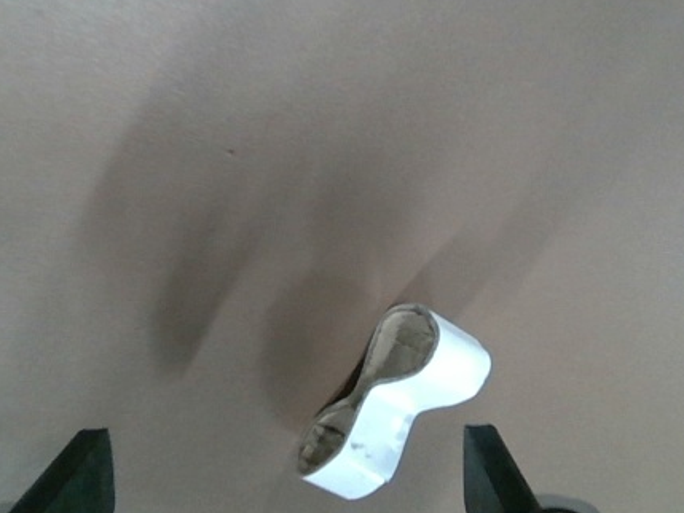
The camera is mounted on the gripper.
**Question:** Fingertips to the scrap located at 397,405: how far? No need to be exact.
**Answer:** 3 cm

